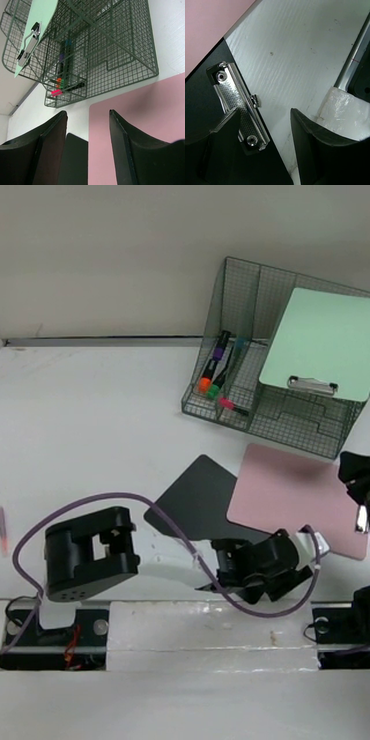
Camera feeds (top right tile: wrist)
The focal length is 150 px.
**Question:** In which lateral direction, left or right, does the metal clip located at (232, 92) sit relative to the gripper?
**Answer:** left

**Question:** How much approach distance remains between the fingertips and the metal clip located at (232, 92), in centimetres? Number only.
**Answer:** 1.3

